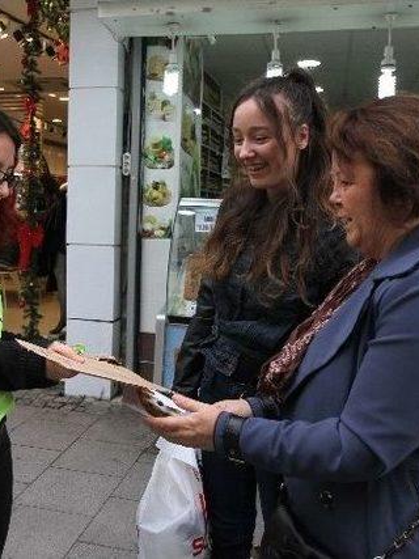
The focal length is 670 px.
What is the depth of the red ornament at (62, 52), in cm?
581.2
